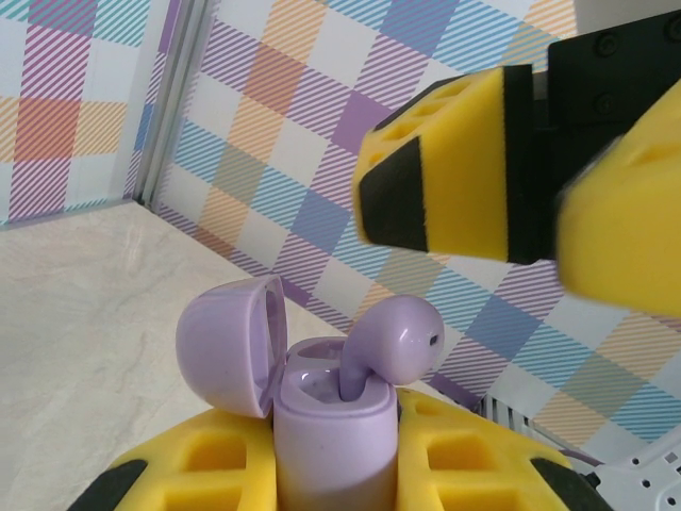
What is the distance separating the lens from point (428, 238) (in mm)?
109

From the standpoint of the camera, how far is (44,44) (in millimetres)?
512

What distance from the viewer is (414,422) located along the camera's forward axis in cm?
7.0

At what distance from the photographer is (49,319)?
46.1 cm

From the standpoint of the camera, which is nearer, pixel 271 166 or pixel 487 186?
pixel 487 186

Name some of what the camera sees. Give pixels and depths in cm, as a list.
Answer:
- lid (229, 345): 6.0 cm
- charging case (331, 441): 5.8 cm

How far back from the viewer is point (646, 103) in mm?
109

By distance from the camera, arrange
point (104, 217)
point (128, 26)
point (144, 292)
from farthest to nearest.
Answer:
point (104, 217) > point (128, 26) > point (144, 292)

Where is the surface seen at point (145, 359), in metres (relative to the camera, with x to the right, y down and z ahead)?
(-0.215, 0.116, 0.472)

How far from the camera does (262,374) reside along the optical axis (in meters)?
0.066

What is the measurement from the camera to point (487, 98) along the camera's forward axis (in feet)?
0.369

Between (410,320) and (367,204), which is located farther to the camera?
(367,204)

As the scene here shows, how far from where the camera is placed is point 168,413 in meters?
0.427

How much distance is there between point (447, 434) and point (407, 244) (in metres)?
0.050

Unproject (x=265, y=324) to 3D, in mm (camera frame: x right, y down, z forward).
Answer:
(-12, 12, 73)

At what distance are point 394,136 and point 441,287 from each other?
61.2 cm

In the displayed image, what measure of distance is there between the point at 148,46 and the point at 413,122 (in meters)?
0.694

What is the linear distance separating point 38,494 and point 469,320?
1.957 feet
